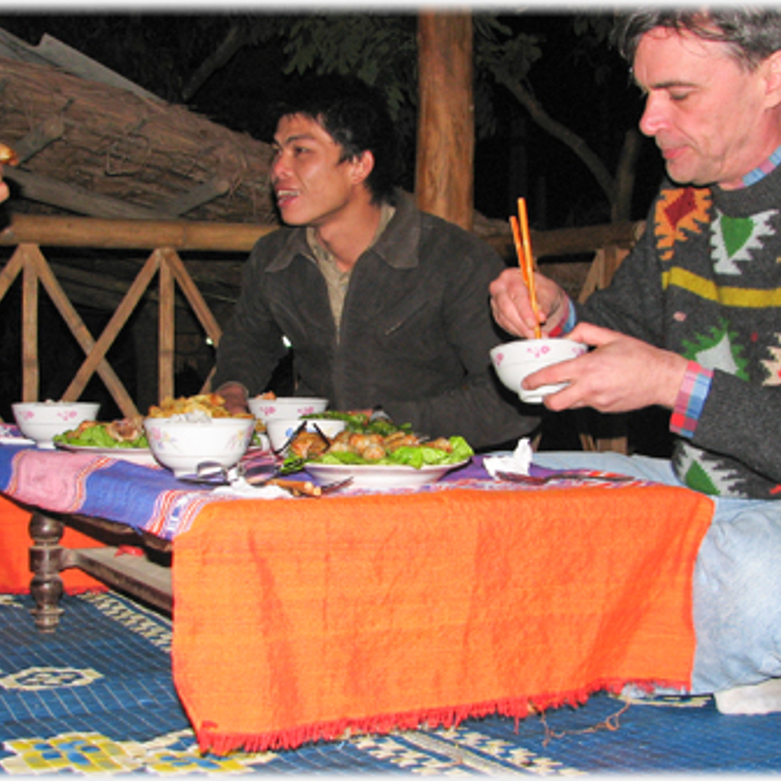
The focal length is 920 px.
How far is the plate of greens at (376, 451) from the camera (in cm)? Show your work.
Edge pixels: (282, 450), (466, 463)
Real span: about 29.6 cm
Apparent span = sqrt((466 - 282)^2 + (463 - 450)^2) = 184 px
Distance from the camera = focal length * real span / apparent span = 920 * 29.6 / 184 = 148.0 cm
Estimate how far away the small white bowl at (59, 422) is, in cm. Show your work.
Edge pixels: (12, 411), (99, 407)
Real span: about 18.8 cm
Apparent span = sqrt((99 - 12)^2 + (411 - 407)^2) = 87 px
Distance from the camera = focal length * real span / apparent span = 920 * 18.8 / 87 = 198.8 cm
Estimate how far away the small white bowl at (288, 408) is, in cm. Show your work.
Edge pixels: (250, 413), (326, 399)
Real span: about 17.9 cm
Apparent span = sqrt((326 - 250)^2 + (413 - 399)^2) = 77 px
Distance from the camera = focal length * real span / apparent span = 920 * 17.9 / 77 = 213.9 cm
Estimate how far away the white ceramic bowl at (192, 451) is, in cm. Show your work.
Edge pixels: (145, 431), (254, 431)
Real span: about 18.0 cm
Apparent span = 254 - 145 = 109 px
Distance from the camera = focal length * real span / apparent span = 920 * 18.0 / 109 = 151.9 cm
